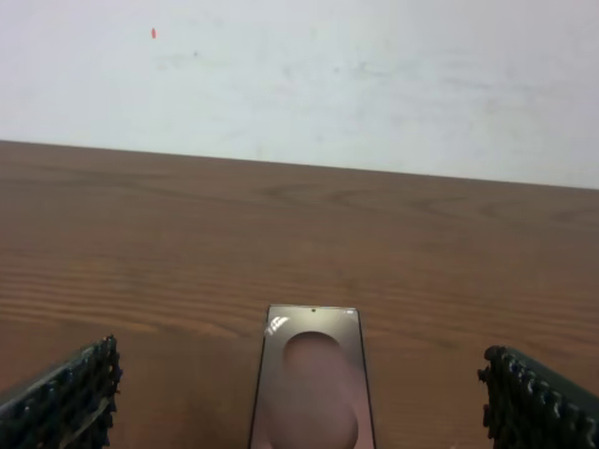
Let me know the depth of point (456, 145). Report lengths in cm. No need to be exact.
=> ~60 cm.
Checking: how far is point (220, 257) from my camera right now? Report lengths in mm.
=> ~398 mm.
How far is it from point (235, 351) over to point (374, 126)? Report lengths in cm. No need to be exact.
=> ~40 cm.
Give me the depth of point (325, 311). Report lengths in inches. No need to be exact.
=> ~13 in.
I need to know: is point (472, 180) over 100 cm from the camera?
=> No.
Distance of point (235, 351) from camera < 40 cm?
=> Yes.
